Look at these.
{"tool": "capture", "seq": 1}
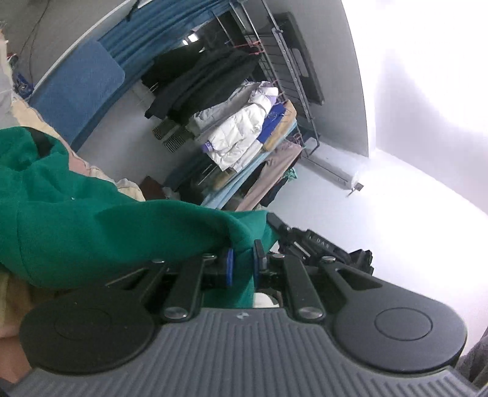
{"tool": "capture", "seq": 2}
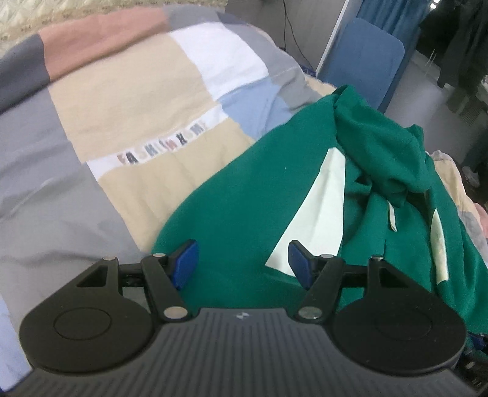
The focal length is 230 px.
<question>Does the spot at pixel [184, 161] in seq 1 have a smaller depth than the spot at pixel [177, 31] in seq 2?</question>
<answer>No</answer>
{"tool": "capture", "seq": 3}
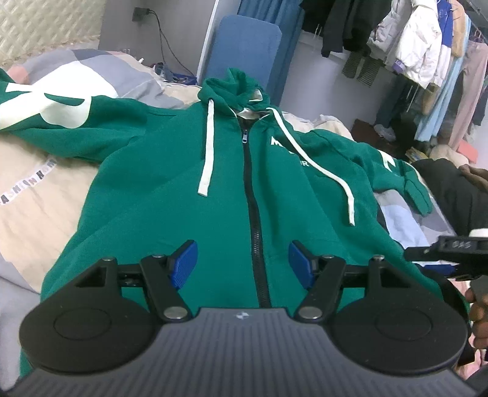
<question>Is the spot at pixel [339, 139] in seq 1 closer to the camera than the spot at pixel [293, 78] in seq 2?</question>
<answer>No</answer>
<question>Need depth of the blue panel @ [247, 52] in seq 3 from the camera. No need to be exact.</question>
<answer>1.2 metres</answer>
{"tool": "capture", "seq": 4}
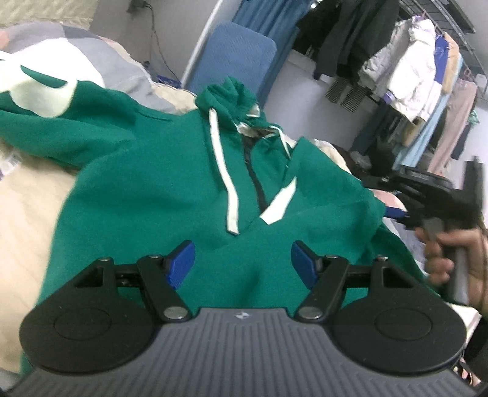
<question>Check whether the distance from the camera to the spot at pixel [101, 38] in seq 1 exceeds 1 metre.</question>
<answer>Yes</answer>
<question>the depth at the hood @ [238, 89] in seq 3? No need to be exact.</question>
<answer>0.6 metres</answer>
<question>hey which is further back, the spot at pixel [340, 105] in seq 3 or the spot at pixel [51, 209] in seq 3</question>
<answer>The spot at pixel [340, 105] in seq 3</answer>
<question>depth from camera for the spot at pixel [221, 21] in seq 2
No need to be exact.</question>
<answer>0.4 metres</answer>
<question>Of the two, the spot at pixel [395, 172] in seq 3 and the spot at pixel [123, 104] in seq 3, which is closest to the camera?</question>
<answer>The spot at pixel [123, 104] in seq 3</answer>
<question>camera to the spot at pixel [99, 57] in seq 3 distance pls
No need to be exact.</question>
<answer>0.4 metres</answer>
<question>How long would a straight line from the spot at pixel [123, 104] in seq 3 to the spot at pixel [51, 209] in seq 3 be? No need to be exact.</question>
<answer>0.3 metres</answer>
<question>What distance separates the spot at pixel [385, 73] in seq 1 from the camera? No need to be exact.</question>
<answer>1.7 metres</answer>
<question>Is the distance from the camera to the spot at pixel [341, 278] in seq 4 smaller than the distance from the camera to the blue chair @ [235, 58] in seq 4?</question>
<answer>Yes</answer>
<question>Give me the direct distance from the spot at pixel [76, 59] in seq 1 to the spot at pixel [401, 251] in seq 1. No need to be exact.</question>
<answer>3.2 metres</answer>
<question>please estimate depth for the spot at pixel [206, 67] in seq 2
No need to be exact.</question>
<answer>0.3 metres</answer>
